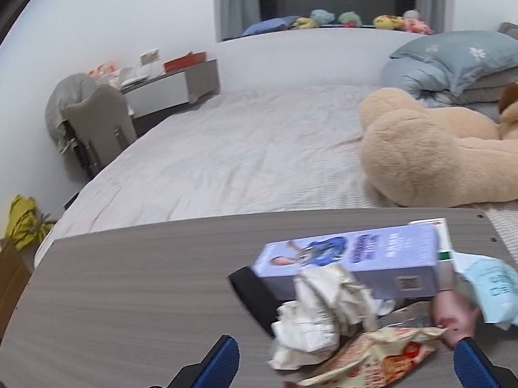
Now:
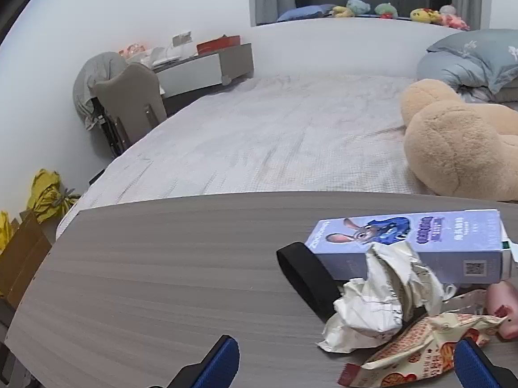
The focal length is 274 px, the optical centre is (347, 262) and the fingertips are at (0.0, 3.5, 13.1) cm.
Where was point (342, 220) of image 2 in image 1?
[286, 242]
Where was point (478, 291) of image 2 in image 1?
[419, 303]
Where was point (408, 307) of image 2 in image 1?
[343, 325]
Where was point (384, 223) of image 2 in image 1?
[323, 244]
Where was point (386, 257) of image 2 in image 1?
[314, 280]
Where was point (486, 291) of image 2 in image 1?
[430, 302]
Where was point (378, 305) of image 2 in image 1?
[309, 326]
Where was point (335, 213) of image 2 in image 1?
[285, 235]
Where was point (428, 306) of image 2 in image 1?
[366, 322]
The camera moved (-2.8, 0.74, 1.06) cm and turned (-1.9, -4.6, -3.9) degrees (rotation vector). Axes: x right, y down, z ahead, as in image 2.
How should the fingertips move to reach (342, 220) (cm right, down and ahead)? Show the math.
In image 1: (286, 242)
Lens distortion: small
Corrected for the turn = (286, 242) rotated by (1.9, 4.6, 3.9) degrees = (310, 230)
Parallax in x = 310 - 342 = -32 px
Pixels from centre = 310 - 347 = -37 px
Depth = (focal length * move right - pixels from centre * move ahead) / parallax = (274 * (-2.8) - (-37) * 1.06) / (-32) = (-767.2 - (-39.22)) / (-32) = -727.98 / (-32) = 22.7 cm
Right of the camera = (x - centre x) * depth / focal length = (342 - 347) * 22.7 / 274 = -0.4 cm
Down from the camera = (y - centre y) * depth / focal length = (220 - 262) * 22.7 / 274 = -3.5 cm
From the fingertips = (right, down, depth) - fingertips = (-0.4, -3.5, 22.7) - (0.0, 3.5, 13.1) = (-0.4, -7.0, 9.6) cm
Between the fingers? no
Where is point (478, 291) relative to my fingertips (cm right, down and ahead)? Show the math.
In image 1: (419, 303)
Lens distortion: too large to triangulate
Depth by eye ≈ 18.7 cm
Right of the camera ≈ 9.7 cm
Down from the camera ≈ 2.1 cm
From the fingertips = (right, down, depth) - fingertips = (9.7, 2.1, 18.7) - (0.0, 3.5, 13.1) = (9.7, -1.4, 5.6) cm
Between the fingers? no
